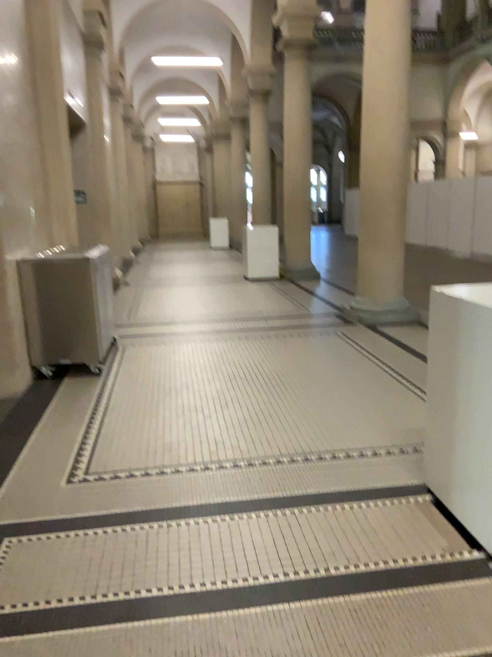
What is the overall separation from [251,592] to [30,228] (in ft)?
11.9

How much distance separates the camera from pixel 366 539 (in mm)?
2295

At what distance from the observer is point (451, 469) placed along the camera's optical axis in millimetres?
2393

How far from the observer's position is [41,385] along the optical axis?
4430 millimetres

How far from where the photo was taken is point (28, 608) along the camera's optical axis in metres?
1.95

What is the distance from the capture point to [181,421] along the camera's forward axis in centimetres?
360

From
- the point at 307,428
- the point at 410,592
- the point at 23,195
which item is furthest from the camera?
the point at 23,195

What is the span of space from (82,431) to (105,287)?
1555 mm

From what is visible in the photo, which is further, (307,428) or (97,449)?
(307,428)

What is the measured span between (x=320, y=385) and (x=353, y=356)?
0.82 meters

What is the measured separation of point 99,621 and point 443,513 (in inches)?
59.8

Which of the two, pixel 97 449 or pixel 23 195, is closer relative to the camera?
pixel 97 449

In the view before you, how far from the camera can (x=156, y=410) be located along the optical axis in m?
3.78

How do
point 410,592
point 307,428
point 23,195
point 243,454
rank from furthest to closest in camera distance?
1. point 23,195
2. point 307,428
3. point 243,454
4. point 410,592

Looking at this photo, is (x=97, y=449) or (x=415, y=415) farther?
(x=415, y=415)

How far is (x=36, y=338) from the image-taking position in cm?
443

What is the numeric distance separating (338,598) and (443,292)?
1293mm

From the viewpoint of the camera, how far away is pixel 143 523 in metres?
2.45

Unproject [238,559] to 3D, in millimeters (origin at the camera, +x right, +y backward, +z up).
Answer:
(-35, -2191, -930)

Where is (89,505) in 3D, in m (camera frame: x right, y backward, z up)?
(-0.75, -2.61, -0.85)

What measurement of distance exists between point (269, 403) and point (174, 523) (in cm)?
155

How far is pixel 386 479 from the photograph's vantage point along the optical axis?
9.02ft

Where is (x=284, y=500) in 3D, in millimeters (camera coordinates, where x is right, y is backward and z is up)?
(178, -2609, -826)
